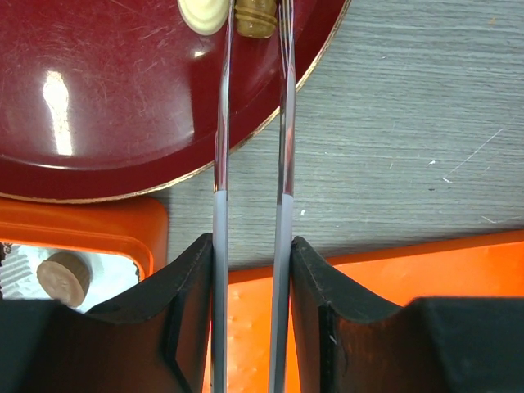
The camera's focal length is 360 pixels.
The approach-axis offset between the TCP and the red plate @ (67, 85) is 8.7cm.
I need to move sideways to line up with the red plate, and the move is 9.9cm left.
